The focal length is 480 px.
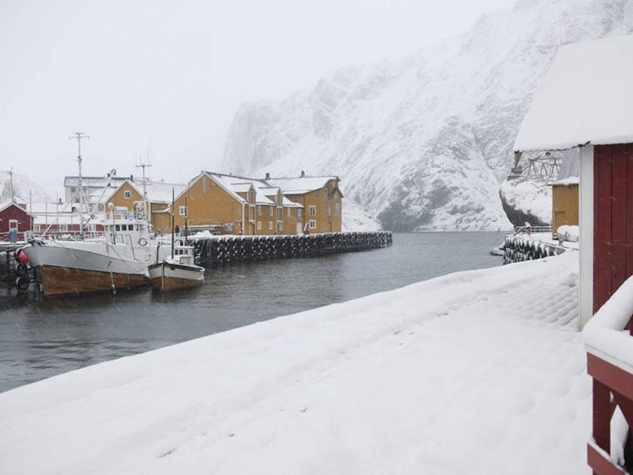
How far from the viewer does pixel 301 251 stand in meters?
60.1

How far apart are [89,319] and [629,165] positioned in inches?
800

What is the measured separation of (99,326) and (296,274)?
2027 cm

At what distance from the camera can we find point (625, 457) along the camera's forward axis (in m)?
2.51

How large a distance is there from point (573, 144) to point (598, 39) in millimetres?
4510

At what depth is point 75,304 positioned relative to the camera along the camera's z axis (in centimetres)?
2500

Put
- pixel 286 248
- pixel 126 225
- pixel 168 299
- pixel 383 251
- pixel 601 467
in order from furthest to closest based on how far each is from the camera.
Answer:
pixel 383 251 > pixel 286 248 > pixel 126 225 > pixel 168 299 > pixel 601 467

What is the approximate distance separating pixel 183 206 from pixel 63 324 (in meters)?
38.6

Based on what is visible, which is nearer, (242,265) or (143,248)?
(143,248)

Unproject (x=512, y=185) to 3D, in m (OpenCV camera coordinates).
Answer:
(26.18, -6.91, 64.03)

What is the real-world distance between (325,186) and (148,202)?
25.0 metres

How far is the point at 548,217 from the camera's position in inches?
2292

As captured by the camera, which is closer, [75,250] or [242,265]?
[75,250]

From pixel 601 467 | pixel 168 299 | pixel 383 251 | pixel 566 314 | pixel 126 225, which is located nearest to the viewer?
pixel 601 467

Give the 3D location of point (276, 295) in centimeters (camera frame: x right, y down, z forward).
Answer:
(-222, 318, 2674)

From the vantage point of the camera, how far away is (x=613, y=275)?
282 inches

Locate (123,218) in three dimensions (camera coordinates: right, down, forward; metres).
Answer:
(-13.11, -1.27, 33.35)

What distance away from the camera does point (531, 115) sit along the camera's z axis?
872 cm

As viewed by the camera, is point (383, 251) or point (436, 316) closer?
point (436, 316)

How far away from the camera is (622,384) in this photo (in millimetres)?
1968

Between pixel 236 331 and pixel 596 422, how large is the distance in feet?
22.0

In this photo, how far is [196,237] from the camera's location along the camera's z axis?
48201mm

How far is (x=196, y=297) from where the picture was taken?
2668 cm
